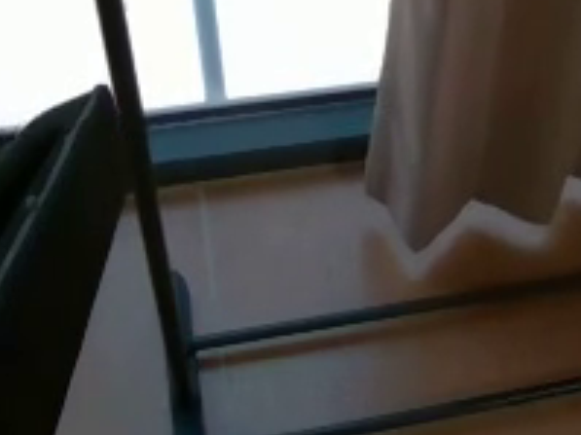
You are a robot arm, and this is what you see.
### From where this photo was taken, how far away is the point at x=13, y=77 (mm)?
approx. 1432 millimetres

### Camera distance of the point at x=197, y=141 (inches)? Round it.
approx. 59 inches

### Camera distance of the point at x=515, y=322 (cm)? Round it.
approx. 135 centimetres

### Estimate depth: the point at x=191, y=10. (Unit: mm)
approx. 1376 millimetres

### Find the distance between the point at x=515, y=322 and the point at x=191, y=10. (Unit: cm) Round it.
approx. 65 centimetres

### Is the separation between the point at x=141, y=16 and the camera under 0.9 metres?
no

